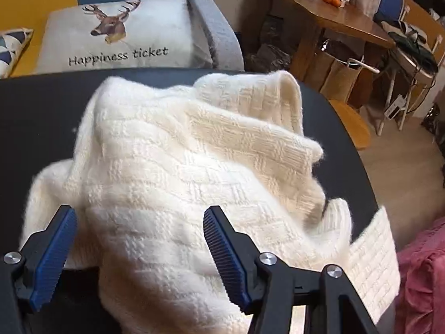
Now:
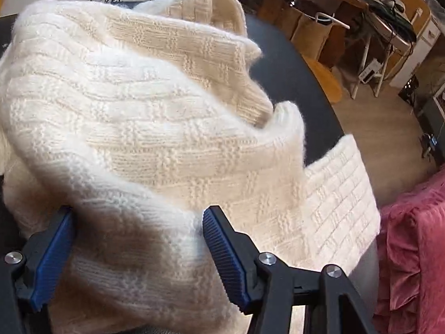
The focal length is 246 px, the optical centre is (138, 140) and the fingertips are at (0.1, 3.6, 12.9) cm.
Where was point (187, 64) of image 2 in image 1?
[258, 163]
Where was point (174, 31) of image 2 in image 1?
[250, 132]
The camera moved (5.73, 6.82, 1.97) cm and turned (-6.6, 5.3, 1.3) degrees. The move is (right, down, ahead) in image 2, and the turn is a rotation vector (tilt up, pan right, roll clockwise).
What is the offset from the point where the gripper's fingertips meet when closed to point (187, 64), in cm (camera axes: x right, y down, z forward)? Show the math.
In image 1: (258, 163)
Lens distortion: too large to triangulate
Estimated depth ≈ 21.2 cm
Right of the camera ≈ 4.4 cm
Down from the camera ≈ -6.9 cm
From the fingertips = (right, down, depth) − fingertips = (4.4, -6.9, 21.2) − (0.1, 3.6, 12.9) = (4.3, -10.5, 8.3) cm
Between the fingers? no
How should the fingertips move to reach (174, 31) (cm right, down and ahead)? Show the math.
In image 1: (250, 132)
Lens distortion: too large to triangulate
Estimated depth ≈ 21.1 cm
Right of the camera ≈ 3.3 cm
Down from the camera ≈ -10.2 cm
From the fingertips = (right, down, depth) − fingertips = (3.3, -10.2, 21.1) − (0.1, 3.6, 12.9) = (3.2, -13.8, 8.2) cm
Between the fingers? no
